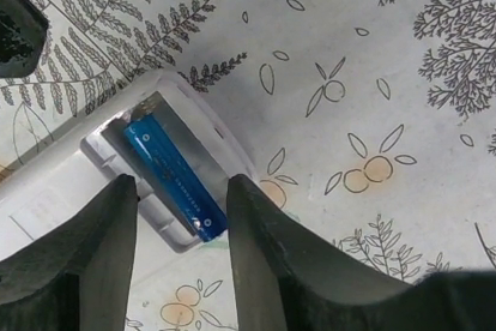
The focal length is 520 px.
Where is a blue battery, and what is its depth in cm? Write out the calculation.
Location: (147, 138)
Edge pixels: (135, 121), (219, 235)
Apparent span = √((219 − 135)² + (235 − 121)²) = 142 px
True span ≈ 4.4 cm
Depth = focal length × true span / apparent span = 520 × 4.4 / 142 = 16.1 cm
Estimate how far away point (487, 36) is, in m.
0.15
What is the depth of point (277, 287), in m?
0.07
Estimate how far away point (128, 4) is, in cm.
15.3
